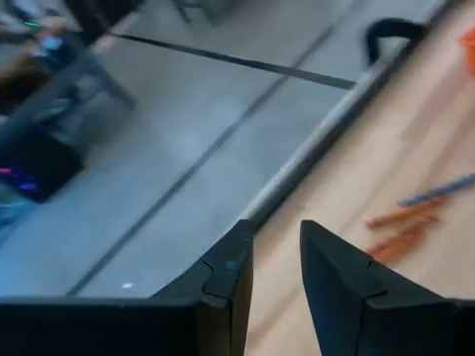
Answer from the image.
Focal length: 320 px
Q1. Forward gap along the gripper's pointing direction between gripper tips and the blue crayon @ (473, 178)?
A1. Estimated 228mm.

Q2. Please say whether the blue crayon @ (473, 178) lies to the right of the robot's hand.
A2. Yes

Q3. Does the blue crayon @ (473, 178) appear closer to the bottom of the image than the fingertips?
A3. No.

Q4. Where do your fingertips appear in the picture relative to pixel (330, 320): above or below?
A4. In the picture, the fingertips are above pixel (330, 320).

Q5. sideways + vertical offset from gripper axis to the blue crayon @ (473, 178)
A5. Move 230mm to the right and 60mm down.

